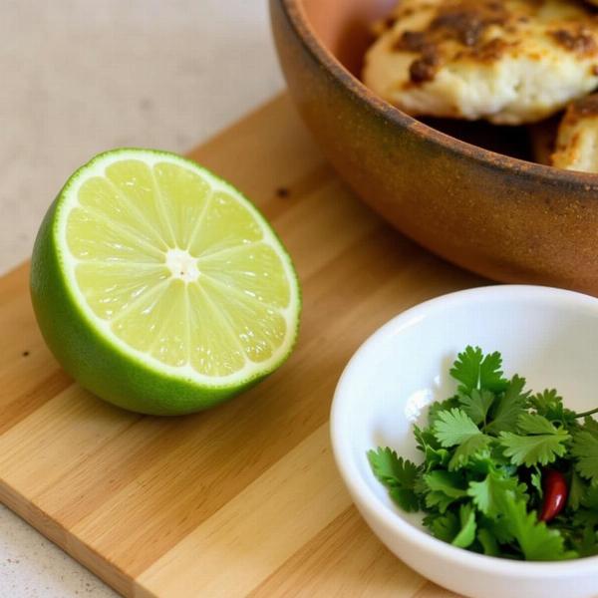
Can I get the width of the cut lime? Roughly 49 mm.
